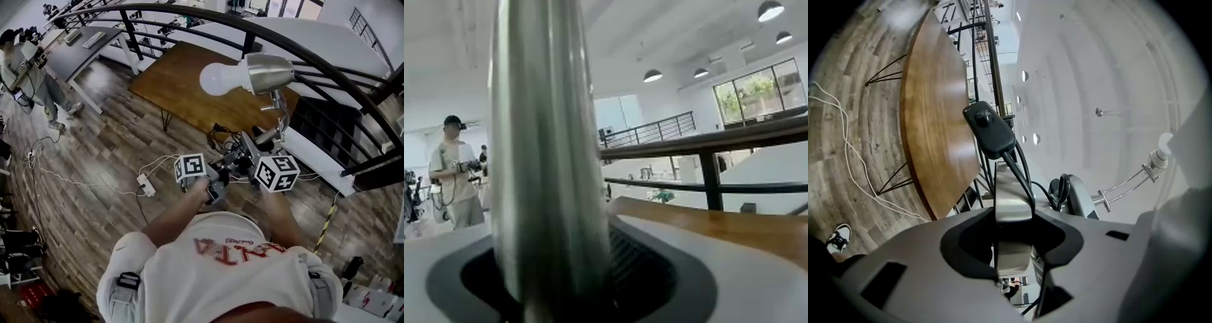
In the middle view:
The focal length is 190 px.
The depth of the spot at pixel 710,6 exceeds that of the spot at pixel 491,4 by 1.48 m.
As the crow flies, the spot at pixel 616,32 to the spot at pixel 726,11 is 2.86 m.
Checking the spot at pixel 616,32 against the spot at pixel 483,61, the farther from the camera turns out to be the spot at pixel 616,32.
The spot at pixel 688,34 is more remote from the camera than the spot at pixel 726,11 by 0.95 m.
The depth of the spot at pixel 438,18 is 1.67 m.
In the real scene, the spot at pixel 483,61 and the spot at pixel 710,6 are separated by 5.47 m, point to point.
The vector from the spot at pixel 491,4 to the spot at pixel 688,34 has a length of 4.93 m.
